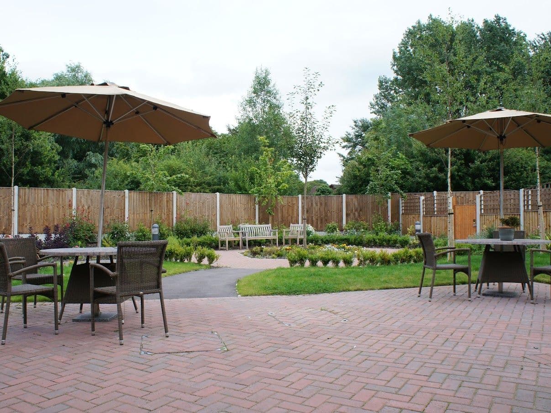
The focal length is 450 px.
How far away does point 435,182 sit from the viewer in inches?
918

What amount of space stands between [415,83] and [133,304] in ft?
99.7

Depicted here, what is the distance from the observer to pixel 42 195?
47.8ft

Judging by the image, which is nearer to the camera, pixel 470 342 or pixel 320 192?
pixel 470 342

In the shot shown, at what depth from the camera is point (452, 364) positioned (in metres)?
3.48

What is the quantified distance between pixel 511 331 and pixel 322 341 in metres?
1.91

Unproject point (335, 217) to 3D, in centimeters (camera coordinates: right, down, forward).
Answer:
(285, 51, 2142)

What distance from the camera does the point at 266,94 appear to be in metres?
29.8

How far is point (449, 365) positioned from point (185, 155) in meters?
22.8

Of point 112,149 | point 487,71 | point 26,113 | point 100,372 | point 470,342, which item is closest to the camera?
point 100,372

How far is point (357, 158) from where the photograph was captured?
2564 centimetres

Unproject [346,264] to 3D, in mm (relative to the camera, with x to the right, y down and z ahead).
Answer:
(1489, 1217, 9539)

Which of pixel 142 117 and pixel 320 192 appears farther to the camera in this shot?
pixel 320 192

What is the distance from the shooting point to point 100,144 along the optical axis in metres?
27.5

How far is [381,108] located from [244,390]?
1406 inches

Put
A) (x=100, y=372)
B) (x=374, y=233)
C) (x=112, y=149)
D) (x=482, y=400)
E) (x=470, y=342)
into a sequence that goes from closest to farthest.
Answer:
1. (x=482, y=400)
2. (x=100, y=372)
3. (x=470, y=342)
4. (x=374, y=233)
5. (x=112, y=149)

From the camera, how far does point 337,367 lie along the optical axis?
134 inches

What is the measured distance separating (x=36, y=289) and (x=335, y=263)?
20.7 ft

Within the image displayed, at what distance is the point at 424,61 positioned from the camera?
1287 centimetres

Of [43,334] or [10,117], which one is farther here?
[10,117]

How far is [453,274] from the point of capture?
7222 mm

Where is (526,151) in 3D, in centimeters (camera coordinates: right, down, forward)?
(1208, -265, 2196)

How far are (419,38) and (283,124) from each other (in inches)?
221
